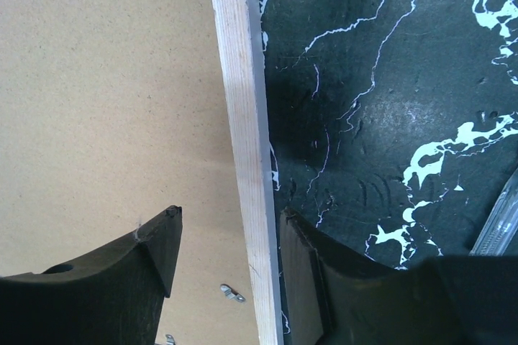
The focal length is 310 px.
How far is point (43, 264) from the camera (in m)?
0.292
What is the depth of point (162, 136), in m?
0.181
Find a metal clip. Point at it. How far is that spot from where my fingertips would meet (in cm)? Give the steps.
Where the fingertips would meet: at (228, 212), depth: about 14.9 cm
Metal clip: at (232, 295), depth: about 23.6 cm
Forward = object depth - fingertip depth = 23.6 - 14.9 = 8.7 cm
Right of the fingertips: about -0.2 cm
Down from the fingertips: about 7.3 cm
Straight-line distance = sqrt(forward^2 + right^2 + down^2) = sqrt(8.7^2 + (-0.2)^2 + 7.3^2) = 11.4 cm
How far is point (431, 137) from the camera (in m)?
0.152
